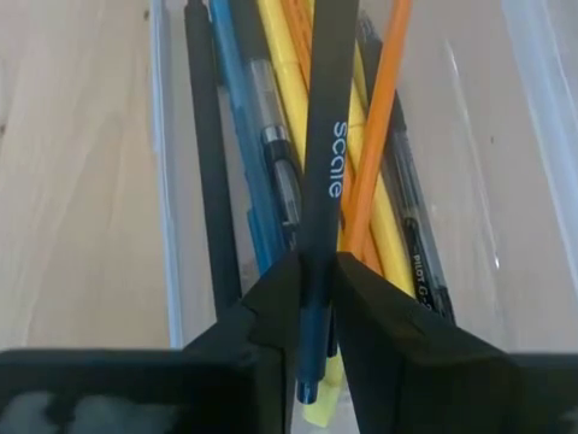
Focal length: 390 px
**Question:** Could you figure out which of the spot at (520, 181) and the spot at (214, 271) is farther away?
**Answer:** The spot at (520, 181)

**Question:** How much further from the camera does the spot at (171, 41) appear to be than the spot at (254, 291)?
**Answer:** Approximately 0.081 m

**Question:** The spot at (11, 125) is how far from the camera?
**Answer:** Approximately 0.150 m

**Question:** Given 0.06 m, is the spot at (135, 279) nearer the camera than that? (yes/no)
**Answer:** No

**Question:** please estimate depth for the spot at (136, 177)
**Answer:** Approximately 0.149 m

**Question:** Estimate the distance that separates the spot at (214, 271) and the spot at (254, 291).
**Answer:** Approximately 0.059 m

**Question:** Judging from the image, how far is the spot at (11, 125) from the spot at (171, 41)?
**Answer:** Approximately 0.072 m

